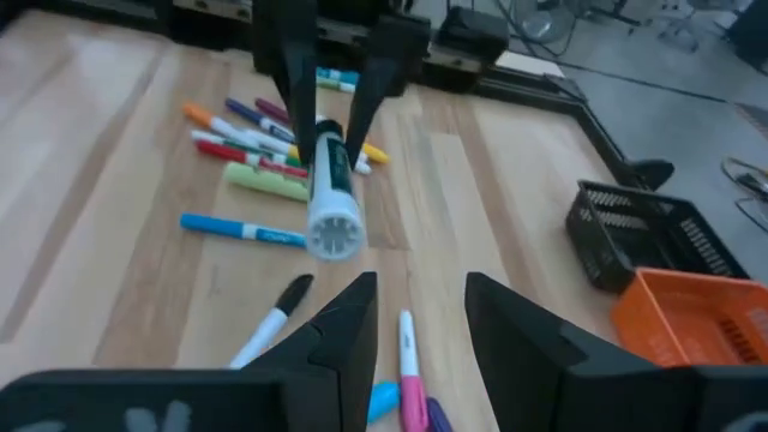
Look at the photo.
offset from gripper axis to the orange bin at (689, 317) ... Right by 29.1 cm, down by 17.2 cm.
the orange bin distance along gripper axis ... 22.8 cm.
